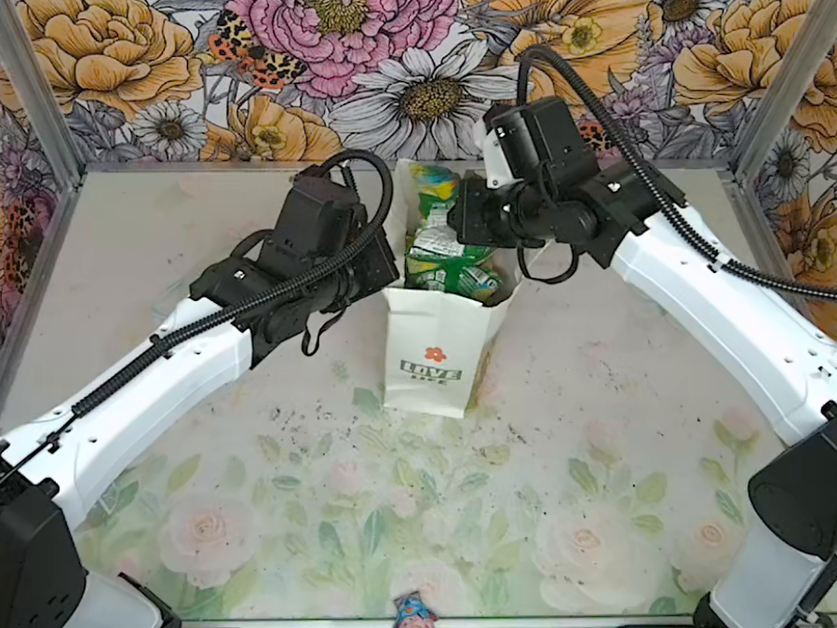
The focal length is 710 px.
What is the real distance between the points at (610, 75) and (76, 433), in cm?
96.7
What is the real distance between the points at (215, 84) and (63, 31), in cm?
23.4
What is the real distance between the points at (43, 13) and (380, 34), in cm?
49.9
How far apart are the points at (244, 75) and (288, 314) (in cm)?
65.6
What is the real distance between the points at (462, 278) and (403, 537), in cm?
31.7
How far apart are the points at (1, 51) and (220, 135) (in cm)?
35.0
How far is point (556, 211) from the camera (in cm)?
58.0
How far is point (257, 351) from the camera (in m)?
0.569
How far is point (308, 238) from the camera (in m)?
0.600
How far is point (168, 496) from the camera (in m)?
0.877
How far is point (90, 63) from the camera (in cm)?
111.5
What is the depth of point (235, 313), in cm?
53.4
